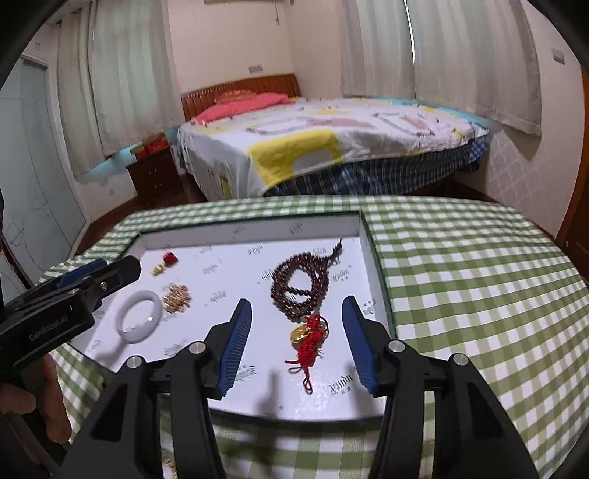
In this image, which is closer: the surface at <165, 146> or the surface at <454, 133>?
surface at <454, 133>
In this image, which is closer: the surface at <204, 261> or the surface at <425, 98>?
surface at <204, 261>
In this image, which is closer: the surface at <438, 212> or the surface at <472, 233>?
surface at <472, 233>
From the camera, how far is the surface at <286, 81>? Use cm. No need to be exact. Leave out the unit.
220
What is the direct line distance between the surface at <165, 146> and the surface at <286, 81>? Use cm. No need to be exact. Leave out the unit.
162
